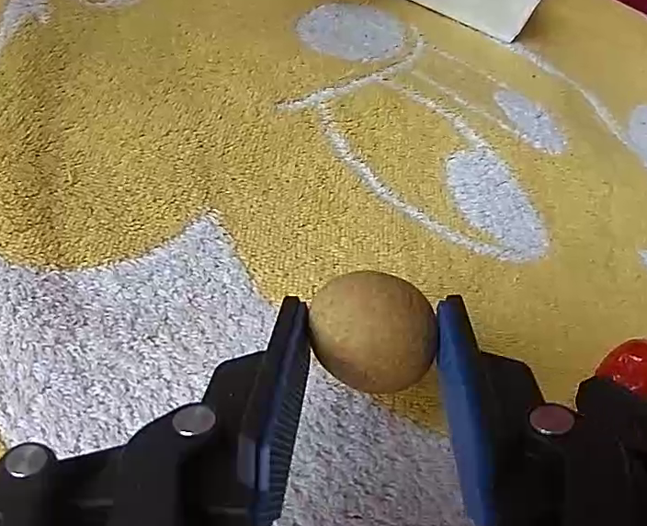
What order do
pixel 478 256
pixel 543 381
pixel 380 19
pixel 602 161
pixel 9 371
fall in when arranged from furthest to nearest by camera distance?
pixel 380 19 > pixel 602 161 > pixel 478 256 > pixel 543 381 > pixel 9 371

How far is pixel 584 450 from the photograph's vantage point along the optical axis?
74mm

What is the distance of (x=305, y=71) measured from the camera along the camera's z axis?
237 millimetres

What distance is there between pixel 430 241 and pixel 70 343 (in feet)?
0.42

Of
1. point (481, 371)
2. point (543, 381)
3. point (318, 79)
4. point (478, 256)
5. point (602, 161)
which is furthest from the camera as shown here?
point (602, 161)

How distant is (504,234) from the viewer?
0.22 m

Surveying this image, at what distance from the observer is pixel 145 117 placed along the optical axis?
0.20 metres

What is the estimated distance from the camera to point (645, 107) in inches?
12.80

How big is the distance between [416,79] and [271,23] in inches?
2.98

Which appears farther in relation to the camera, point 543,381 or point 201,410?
point 543,381

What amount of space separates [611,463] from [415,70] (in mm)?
230

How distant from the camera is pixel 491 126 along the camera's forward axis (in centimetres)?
24.6

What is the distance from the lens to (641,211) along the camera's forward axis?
25.2cm

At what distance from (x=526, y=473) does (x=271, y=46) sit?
216 millimetres

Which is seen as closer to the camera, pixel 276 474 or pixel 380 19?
pixel 276 474

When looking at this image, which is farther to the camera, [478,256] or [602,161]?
[602,161]

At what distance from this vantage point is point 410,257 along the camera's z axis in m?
0.20

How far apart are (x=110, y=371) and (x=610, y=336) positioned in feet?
0.58

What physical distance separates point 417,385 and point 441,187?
9.0 centimetres

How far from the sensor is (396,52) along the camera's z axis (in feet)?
0.89

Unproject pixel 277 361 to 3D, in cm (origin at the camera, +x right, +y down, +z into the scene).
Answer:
(-0.8, 1.8, 10.1)

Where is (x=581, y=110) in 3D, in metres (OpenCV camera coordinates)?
(0.145, -0.083, 0.287)

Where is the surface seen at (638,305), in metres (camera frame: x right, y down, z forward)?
(0.132, 0.023, 0.214)
